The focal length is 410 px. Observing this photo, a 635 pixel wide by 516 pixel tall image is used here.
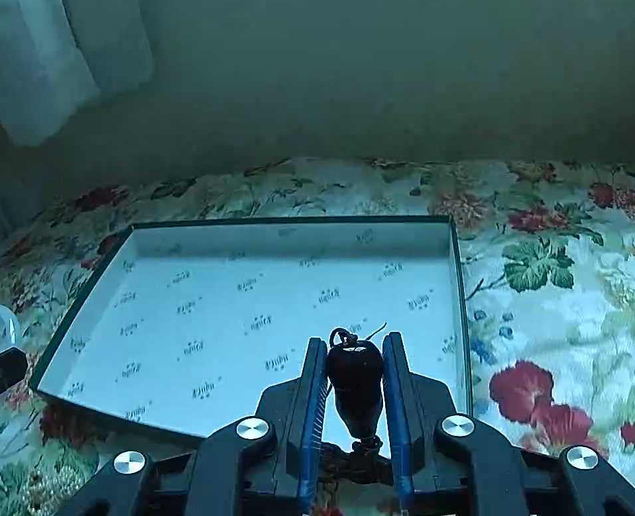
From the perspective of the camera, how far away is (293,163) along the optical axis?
52.1 cm

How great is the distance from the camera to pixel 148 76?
0.48 m

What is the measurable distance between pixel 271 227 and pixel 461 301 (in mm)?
188

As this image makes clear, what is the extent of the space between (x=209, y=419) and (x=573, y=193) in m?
0.45

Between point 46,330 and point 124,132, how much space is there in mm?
366

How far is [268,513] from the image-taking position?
64mm

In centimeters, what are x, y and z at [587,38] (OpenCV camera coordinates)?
(36.8, -30.8, 41.1)

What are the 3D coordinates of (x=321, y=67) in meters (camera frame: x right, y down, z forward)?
(0.001, -0.257, 0.508)

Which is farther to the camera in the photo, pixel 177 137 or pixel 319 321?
pixel 177 137

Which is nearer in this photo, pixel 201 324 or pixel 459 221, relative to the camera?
pixel 201 324

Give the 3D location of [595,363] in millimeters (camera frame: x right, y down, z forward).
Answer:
(198, 79, 236)

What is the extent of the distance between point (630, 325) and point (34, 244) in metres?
0.75

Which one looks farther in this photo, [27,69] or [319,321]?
[27,69]

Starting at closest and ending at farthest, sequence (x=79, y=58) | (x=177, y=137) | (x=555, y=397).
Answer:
(x=555, y=397), (x=79, y=58), (x=177, y=137)

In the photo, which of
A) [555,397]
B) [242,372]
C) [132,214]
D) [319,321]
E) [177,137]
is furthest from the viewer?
[177,137]

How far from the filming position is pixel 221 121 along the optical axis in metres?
0.57

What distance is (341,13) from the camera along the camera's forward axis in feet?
1.50

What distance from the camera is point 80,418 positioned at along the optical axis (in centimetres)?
27.4

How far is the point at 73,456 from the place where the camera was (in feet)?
0.81

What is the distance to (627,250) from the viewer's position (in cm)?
30.9

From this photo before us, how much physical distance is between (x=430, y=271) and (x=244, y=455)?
288 mm

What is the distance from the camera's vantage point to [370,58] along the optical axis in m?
0.49

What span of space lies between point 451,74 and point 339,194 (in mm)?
239
